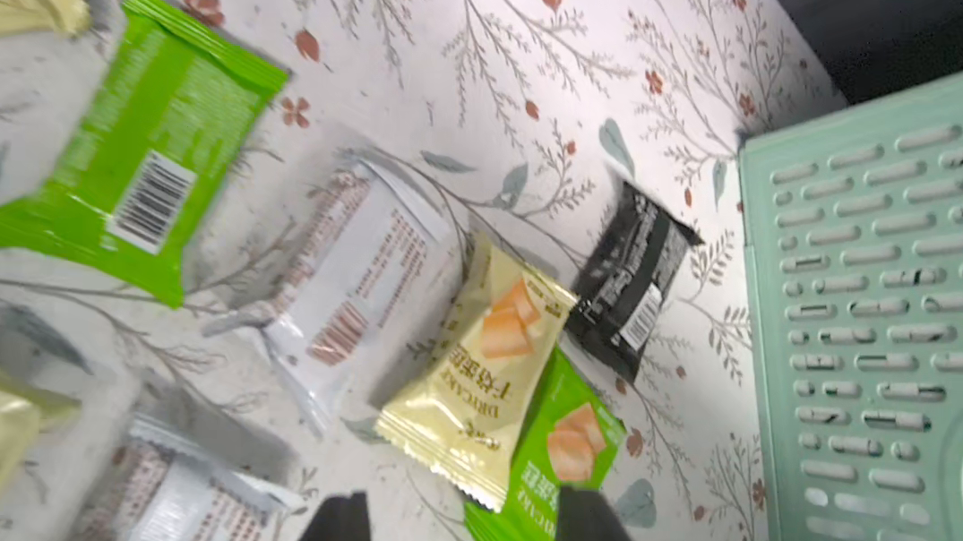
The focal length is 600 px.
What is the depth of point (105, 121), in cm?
17.6
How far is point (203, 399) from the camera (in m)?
0.19
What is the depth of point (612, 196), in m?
0.31
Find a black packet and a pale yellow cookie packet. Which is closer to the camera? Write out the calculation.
Black packet: at (631, 265), depth ≈ 27.5 cm
Pale yellow cookie packet: at (451, 418), depth ≈ 21.2 cm
Comparison: 21.2 < 27.5
Closer to the camera: pale yellow cookie packet
